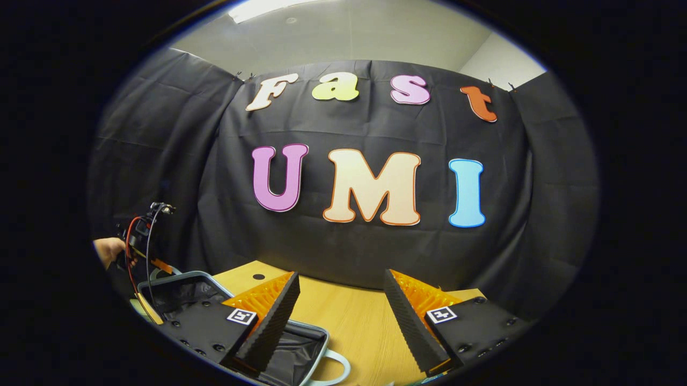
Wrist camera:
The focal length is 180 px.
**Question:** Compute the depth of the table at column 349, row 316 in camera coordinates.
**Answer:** Estimated at 455 millimeters.

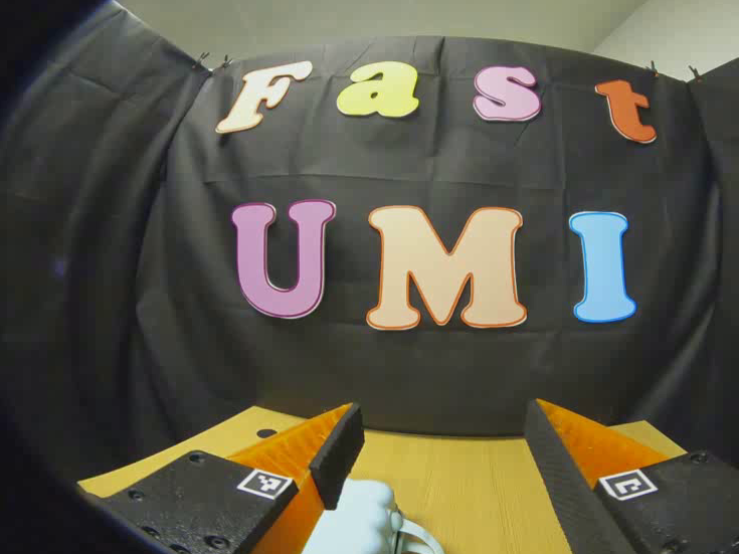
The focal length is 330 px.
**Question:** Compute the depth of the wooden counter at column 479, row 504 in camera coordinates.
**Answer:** Estimated at 419 millimeters.

